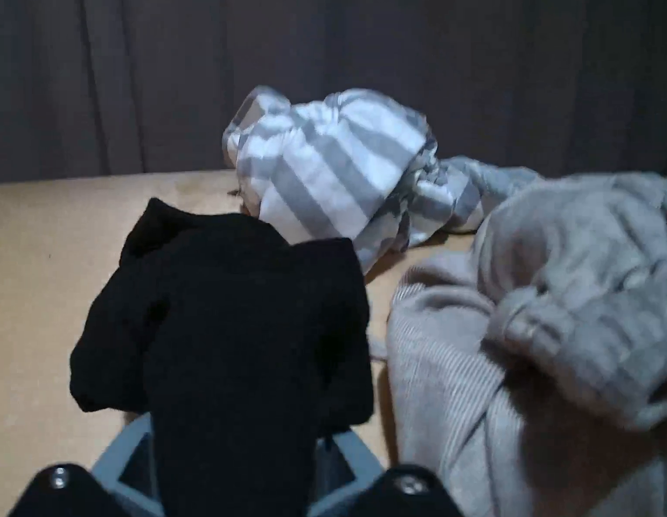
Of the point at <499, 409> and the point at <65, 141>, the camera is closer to the point at <499, 409>.
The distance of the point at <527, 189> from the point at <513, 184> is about 22.1cm.
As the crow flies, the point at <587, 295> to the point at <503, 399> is 3.7cm.
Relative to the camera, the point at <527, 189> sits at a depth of 18.2cm.
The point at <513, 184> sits 38.6cm from the camera.
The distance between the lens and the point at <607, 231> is 13.2cm.
